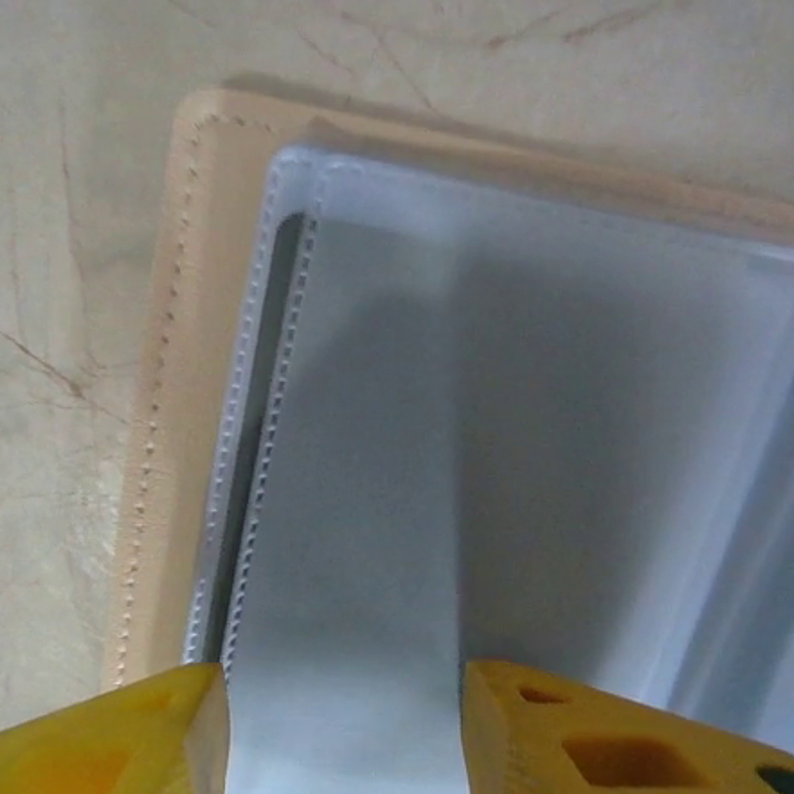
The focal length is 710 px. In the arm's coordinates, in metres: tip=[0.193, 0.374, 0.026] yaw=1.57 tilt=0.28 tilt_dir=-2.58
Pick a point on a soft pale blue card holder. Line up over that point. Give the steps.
Soft pale blue card holder: pixel (575, 452)
Going straight down, the gripper lands at: (354, 654)
Error right in the picture ≈ 0.029 m
Error up in the picture ≈ 0.032 m
Picture right, in the arm's axes = (cos(yaw), sin(yaw)) = (cos(1.57), sin(1.57)) = (0.001, 1.000)
Picture up, in the arm's axes = (-sin(yaw), cos(yaw)) = (-1.000, 0.001)
Move = error right × picture right + error up × picture up = 0.029 × (0.001, 1.000) + 0.032 × (-1.000, 0.001) = (-0.032, 0.029) m
Goal = tip + move = (0.193, 0.374) + (-0.032, 0.029) = (0.161, 0.403) m
Length of the move = √((-0.032)² + 0.029²) = 0.043 m
Already lined up (within 0.02 m)? 0.043 ≥ 0.02, so no
